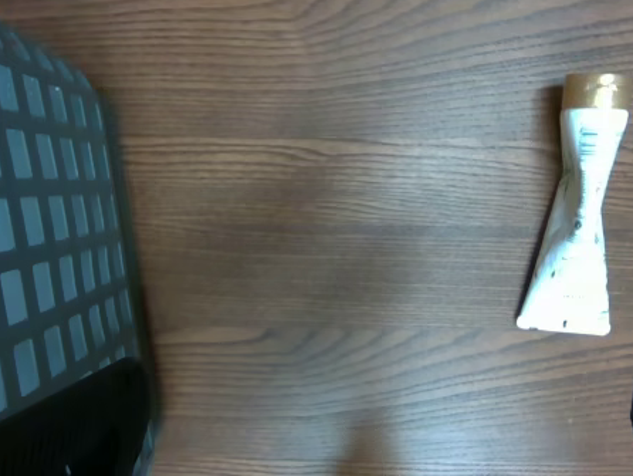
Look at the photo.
Query: so is the tube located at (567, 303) left of the tool tip or what
Result: no
Query: Along the gripper's forward direction, how far do the fingertips have left to the tube? Roughly is fine. Use a full sentence.
Result: The tube lies ahead of the gripper tips, along the gripper axis, by 24 centimeters.
